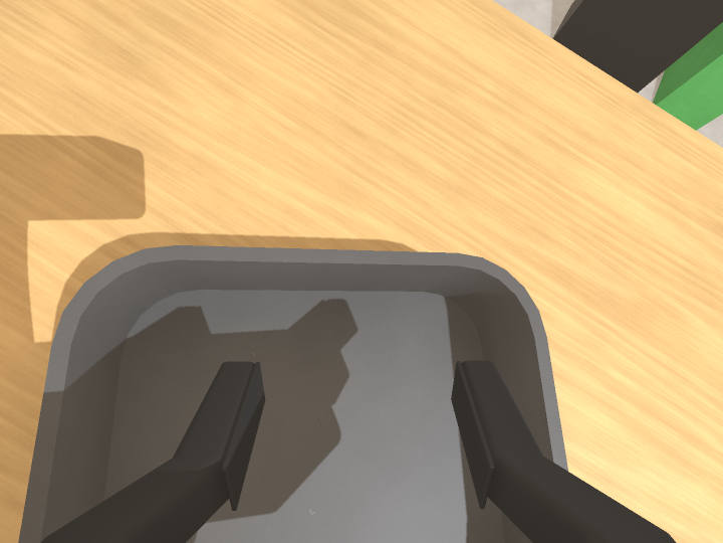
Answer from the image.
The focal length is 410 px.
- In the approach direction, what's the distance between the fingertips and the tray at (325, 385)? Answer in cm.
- ~3.9 centimeters
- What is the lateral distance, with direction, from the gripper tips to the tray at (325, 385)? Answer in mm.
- left 13 millimeters
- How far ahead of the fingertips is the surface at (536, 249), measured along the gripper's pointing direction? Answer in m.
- ~0.100 meters
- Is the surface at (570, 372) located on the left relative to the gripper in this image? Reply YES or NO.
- NO
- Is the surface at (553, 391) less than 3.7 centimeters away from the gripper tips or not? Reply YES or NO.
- NO
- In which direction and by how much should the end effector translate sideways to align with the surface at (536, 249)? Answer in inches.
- right 3.5 inches
